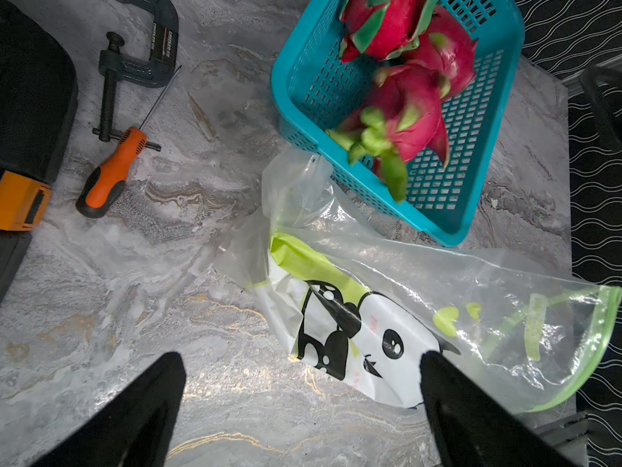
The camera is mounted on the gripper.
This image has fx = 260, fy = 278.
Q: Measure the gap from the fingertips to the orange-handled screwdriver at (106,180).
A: 228 mm, roughly.
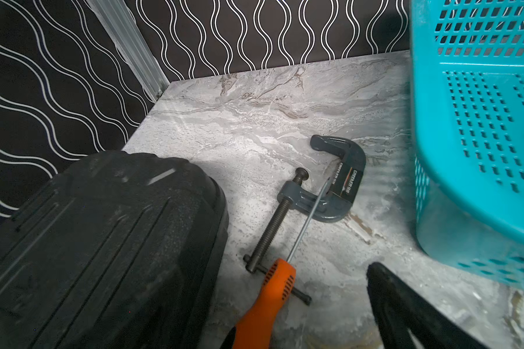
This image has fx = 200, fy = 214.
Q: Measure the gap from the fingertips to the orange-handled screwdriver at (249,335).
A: 45 mm, roughly.
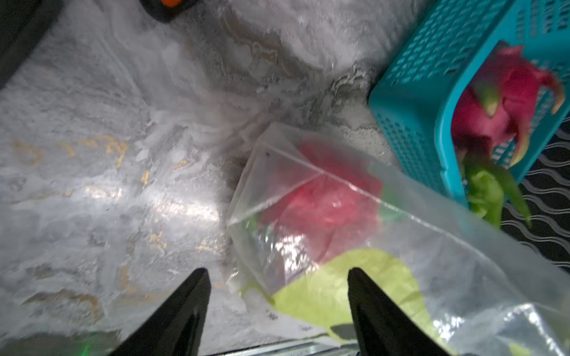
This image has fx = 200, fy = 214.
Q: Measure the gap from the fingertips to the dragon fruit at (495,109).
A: 288 mm, roughly.
